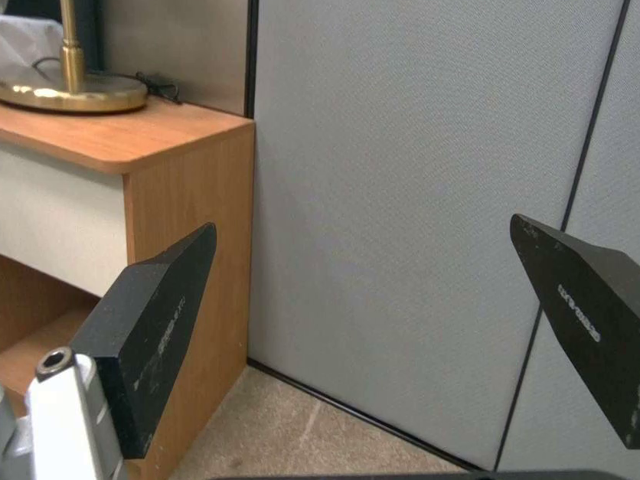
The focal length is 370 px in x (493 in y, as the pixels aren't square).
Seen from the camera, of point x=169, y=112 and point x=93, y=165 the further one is point x=169, y=112.
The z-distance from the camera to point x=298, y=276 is 75.1 cm.
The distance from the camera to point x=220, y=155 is 59.8 cm.
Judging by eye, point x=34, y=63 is 64.1 cm from the camera.
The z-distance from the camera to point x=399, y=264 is 66.3 cm.
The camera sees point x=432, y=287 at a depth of 65.1 cm.
